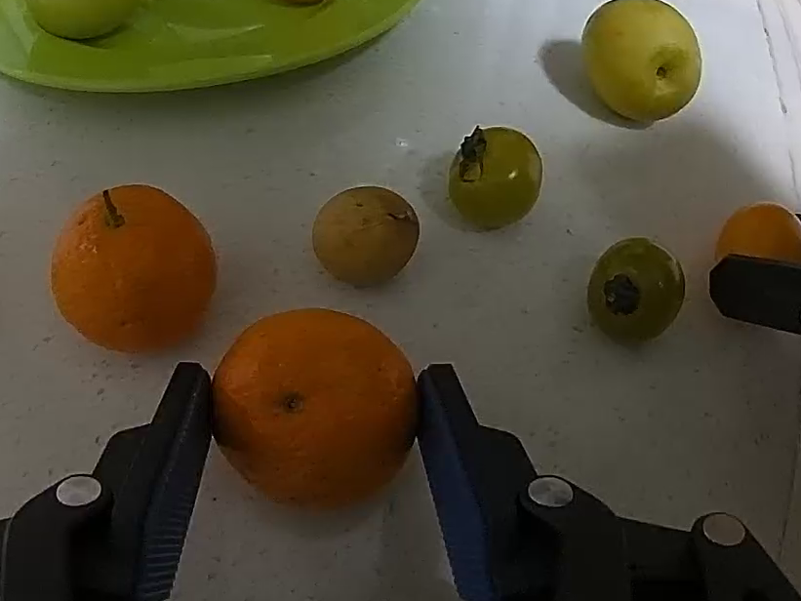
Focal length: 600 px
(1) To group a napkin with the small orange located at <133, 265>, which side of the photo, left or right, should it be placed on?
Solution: Left.
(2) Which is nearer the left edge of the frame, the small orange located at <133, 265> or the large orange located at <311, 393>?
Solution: The small orange.
